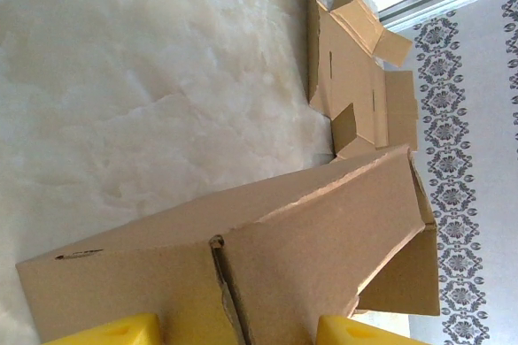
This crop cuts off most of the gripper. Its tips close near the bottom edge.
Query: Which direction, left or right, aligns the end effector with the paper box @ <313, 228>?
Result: right
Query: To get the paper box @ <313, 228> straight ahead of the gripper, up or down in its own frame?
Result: up
